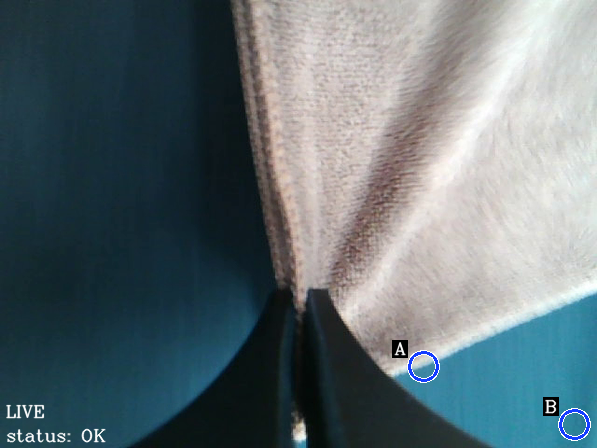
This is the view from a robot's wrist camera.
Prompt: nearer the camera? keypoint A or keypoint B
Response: Keypoint A.

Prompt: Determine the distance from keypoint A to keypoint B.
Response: 110 millimeters.

